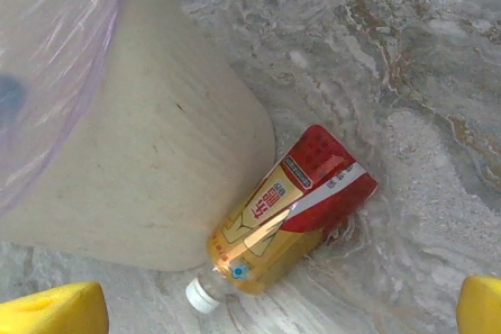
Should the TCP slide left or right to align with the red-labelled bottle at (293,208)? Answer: Right, no doubt.
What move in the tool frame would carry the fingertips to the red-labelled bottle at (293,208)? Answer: The gripper should go 1.2cm right, 12.1cm down and 20.9cm forward.
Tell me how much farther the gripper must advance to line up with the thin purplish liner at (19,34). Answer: The thin purplish liner at (19,34): 13.5cm.
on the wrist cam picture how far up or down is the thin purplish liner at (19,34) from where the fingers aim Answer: Shift 2.8cm up to line up.
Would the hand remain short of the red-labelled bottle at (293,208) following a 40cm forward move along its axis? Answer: No.
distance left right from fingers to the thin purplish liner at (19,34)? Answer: That's 12.1cm left.
